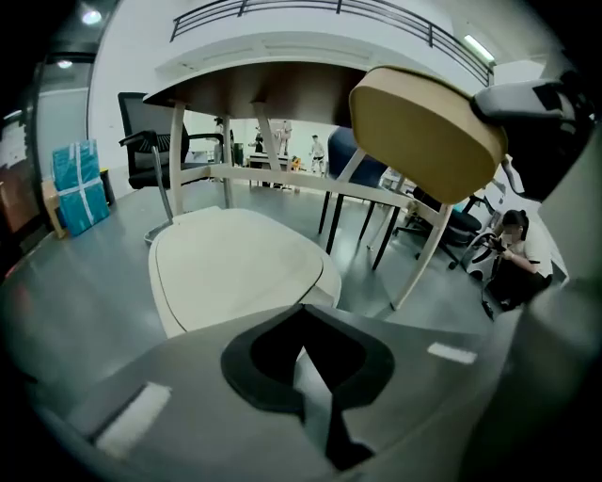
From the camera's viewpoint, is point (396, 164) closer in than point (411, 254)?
yes
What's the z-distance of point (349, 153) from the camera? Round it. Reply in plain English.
The image puts point (349, 153) at a depth of 0.76 m.
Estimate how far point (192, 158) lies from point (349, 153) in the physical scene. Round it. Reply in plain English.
The distance separating point (349, 153) and point (192, 158) is roughly 3.25 m.
